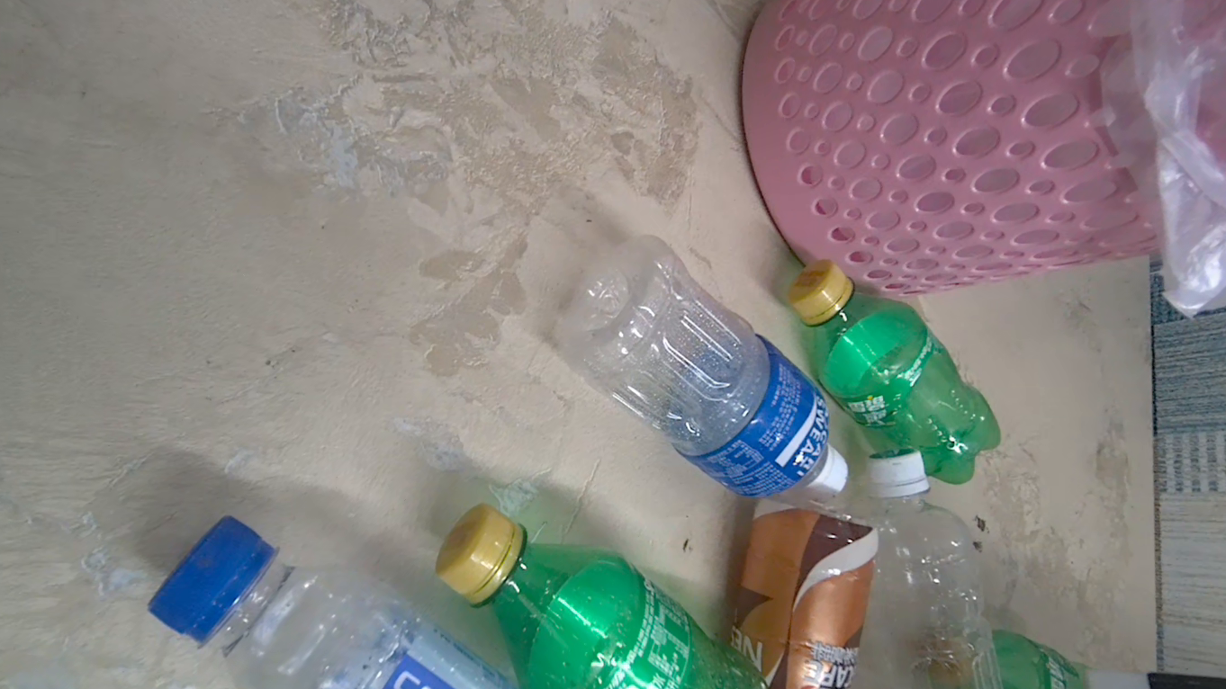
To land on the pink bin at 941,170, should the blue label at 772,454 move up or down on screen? up
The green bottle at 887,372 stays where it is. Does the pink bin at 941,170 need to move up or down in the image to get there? down
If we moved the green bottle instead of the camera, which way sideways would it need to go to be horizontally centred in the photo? left
